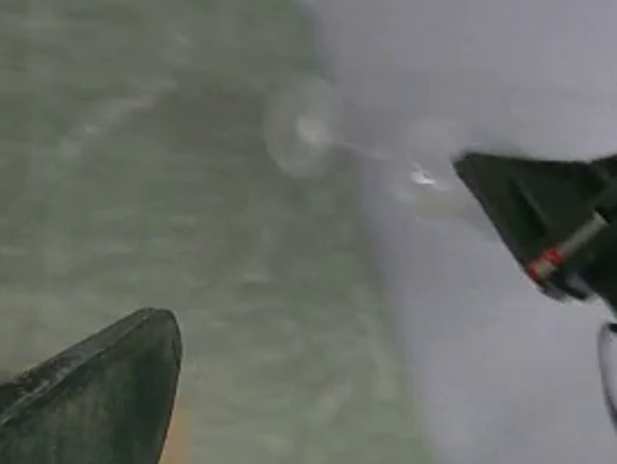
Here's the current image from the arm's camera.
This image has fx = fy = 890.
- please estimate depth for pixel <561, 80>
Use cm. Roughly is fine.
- roughly 89 cm
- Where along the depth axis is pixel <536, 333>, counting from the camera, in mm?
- roughly 902 mm
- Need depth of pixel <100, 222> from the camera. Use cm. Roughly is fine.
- roughly 71 cm
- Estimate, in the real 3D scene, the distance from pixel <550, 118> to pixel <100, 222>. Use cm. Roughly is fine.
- roughly 46 cm
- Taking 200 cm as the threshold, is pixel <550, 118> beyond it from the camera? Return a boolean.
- false
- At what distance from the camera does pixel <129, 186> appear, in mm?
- roughly 749 mm
